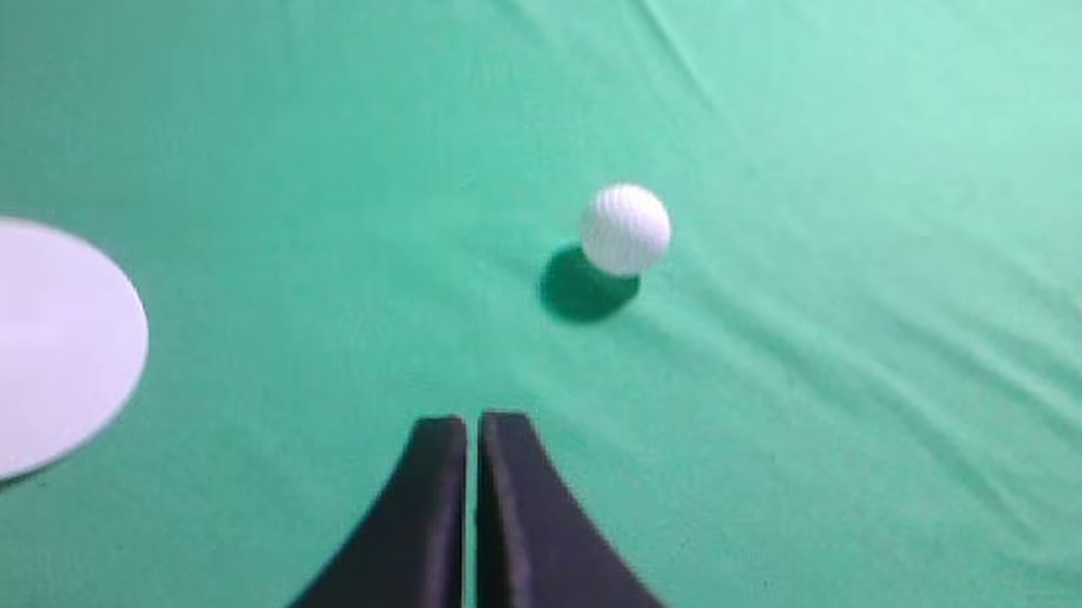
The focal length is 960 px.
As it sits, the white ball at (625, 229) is 39 mm tall.
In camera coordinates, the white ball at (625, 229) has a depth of 406 mm.
